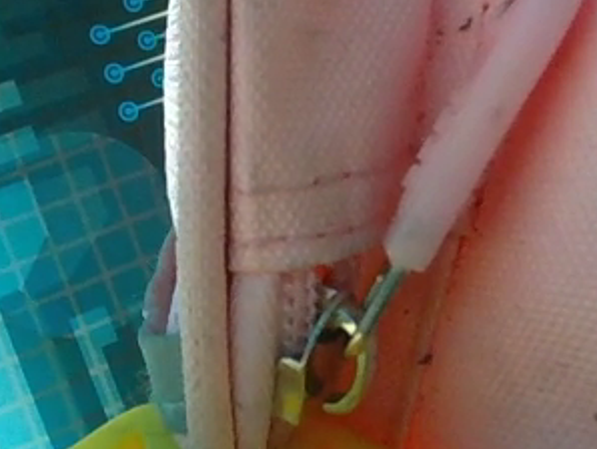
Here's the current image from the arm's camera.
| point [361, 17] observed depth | 7.6 cm. |
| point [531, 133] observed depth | 7.8 cm. |
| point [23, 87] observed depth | 66.1 cm. |
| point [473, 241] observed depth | 8.4 cm. |
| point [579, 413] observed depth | 7.7 cm. |
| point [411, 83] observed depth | 8.2 cm. |
